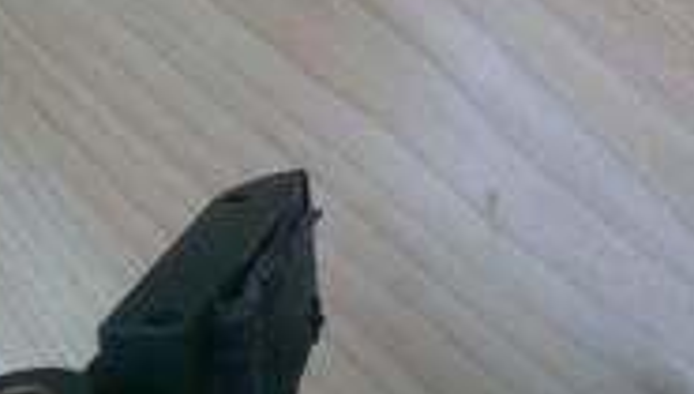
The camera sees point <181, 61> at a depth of 16.3 centimeters.
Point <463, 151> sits 14.7 centimeters from the camera.
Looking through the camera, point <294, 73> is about 15.8 centimeters away.
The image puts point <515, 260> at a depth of 13.7 centimeters.
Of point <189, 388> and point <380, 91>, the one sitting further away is point <380, 91>.
